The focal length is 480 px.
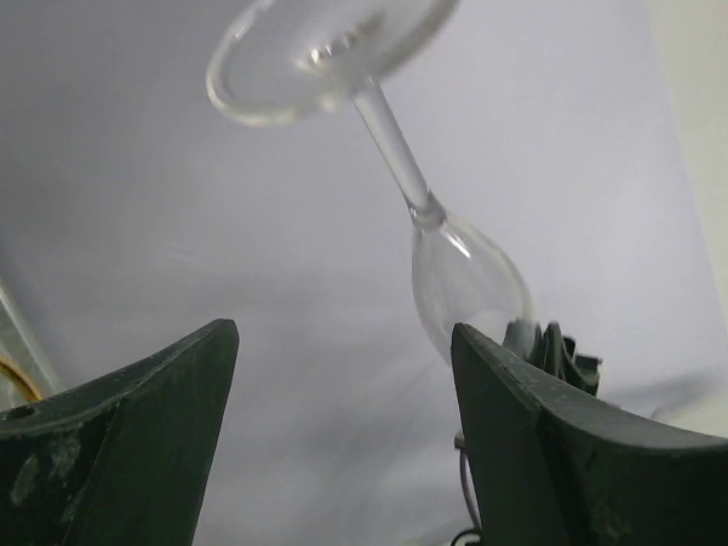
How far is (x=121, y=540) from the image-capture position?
0.278ft

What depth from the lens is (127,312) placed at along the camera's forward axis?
623 millimetres

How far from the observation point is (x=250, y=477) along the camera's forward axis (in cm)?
65.2

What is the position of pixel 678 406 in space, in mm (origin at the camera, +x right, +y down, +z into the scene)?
(461, 195, 686)

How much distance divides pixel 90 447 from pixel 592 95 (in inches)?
26.39

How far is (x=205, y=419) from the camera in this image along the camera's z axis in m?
0.123

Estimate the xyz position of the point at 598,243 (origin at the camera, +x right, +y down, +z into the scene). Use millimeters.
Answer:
(315, -39, 634)

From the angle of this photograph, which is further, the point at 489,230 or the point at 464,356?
the point at 489,230

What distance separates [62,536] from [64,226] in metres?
0.648

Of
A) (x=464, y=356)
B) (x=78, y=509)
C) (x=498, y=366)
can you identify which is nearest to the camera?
(x=78, y=509)

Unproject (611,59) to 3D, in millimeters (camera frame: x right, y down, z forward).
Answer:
(309, -266, 590)

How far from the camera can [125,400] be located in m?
0.086

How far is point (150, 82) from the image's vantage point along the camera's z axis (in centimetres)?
58.3

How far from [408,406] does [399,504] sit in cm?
14.6

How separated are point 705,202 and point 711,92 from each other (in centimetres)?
14.3

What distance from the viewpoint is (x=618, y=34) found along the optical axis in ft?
1.918

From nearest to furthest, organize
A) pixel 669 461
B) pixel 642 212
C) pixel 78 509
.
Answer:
pixel 669 461, pixel 78 509, pixel 642 212

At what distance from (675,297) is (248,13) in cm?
67.3

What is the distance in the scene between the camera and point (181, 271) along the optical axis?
2.010 feet

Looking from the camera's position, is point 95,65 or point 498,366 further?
point 95,65

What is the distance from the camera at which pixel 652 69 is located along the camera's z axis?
59.4cm

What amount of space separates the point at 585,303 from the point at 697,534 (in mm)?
658

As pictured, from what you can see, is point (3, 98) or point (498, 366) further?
point (3, 98)
